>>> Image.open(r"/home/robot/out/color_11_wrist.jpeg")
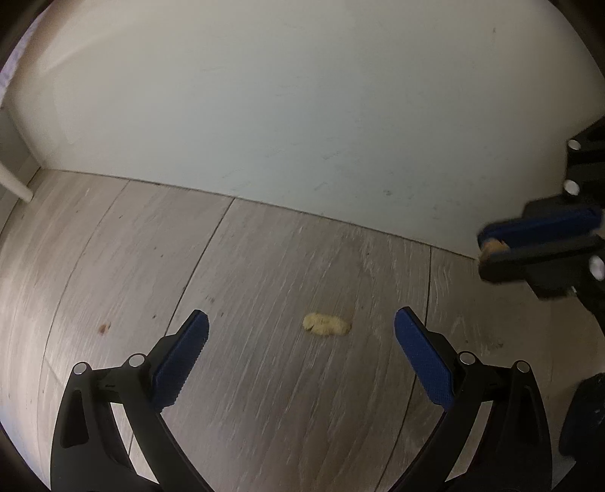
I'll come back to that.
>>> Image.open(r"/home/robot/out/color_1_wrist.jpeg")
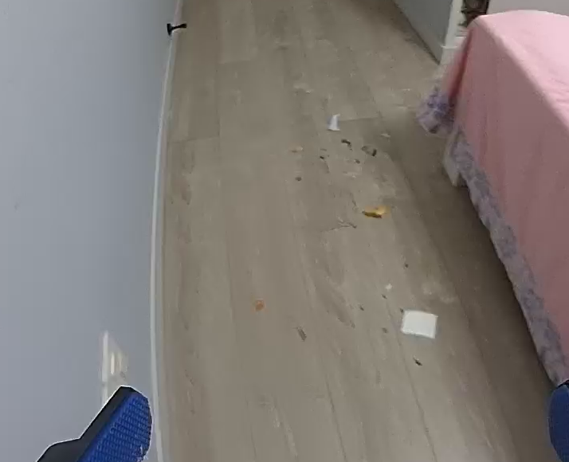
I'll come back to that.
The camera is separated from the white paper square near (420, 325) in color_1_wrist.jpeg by 1.017m.
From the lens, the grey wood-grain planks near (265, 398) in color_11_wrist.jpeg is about 0.168m away.
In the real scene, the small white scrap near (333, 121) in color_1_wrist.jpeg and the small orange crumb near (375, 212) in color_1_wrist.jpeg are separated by 0.392m, point to point.
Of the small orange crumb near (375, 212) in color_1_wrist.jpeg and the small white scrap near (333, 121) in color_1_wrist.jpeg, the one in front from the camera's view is the small orange crumb.
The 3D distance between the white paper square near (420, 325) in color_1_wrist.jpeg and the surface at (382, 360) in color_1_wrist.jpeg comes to 0.121m.
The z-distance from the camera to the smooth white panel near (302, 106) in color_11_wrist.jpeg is 0.157m.
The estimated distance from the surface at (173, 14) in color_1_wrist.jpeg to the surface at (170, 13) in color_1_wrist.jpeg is 0.102m.
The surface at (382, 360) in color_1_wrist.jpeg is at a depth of 0.974m.
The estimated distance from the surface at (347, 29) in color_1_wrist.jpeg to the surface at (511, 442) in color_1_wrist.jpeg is 1.656m.
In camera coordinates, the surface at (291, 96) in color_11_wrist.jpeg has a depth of 0.153m.
